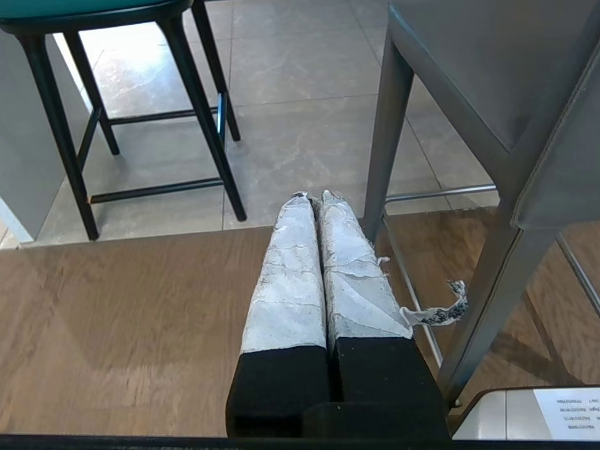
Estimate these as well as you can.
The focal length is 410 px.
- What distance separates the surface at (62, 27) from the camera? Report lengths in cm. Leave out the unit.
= 66.9
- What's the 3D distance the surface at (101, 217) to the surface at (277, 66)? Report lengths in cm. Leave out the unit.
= 96.1
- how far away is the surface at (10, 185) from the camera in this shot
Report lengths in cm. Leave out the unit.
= 94.9
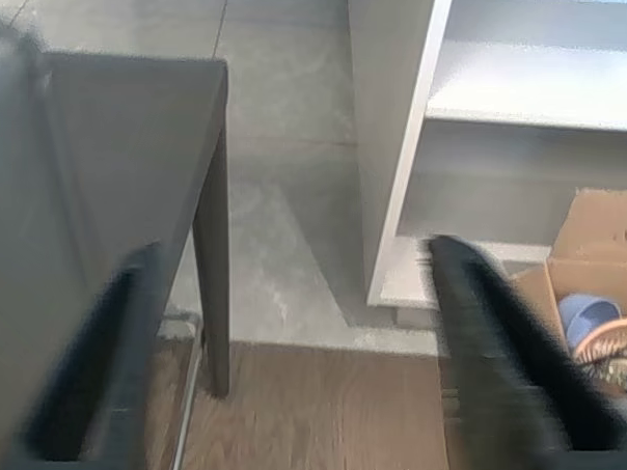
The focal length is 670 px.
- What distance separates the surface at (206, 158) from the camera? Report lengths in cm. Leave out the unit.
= 57.3
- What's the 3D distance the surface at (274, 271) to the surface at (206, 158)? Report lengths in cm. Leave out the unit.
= 66.5
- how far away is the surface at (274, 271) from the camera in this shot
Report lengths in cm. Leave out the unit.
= 122.4
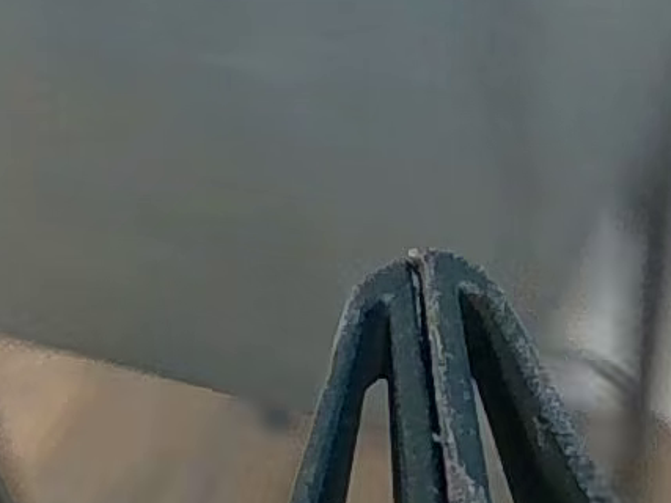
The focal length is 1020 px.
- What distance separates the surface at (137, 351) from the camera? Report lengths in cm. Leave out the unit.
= 40.1
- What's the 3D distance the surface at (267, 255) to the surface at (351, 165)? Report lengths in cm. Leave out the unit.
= 5.3
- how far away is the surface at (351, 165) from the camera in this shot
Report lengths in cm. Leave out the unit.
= 30.0
